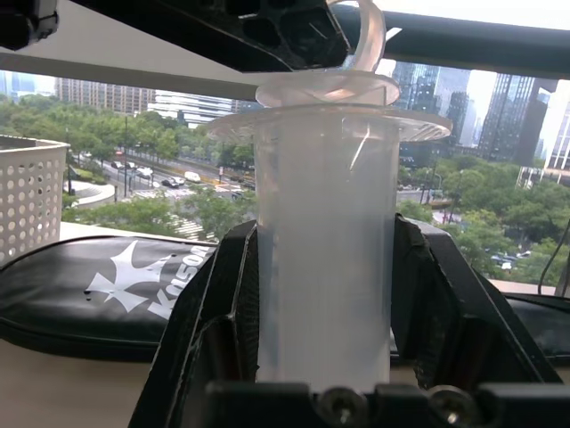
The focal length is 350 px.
Let me know the depth of the spot at x=378, y=89. I need it in millimeters. Roughly is fine.
Answer: 85 mm.
How far is the spot at x=391, y=89 away from the spot at x=493, y=304, in millimeters? Roughly is fine.
Answer: 53 mm.
What depth would a depth sensor at the camera report for the spot at x=493, y=304, in millimeters? Roughly is fine.
Answer: 62 mm.
Report the depth value at the spot at x=391, y=89. I need it in millimeters. Roughly is fine.
Answer: 86 mm.
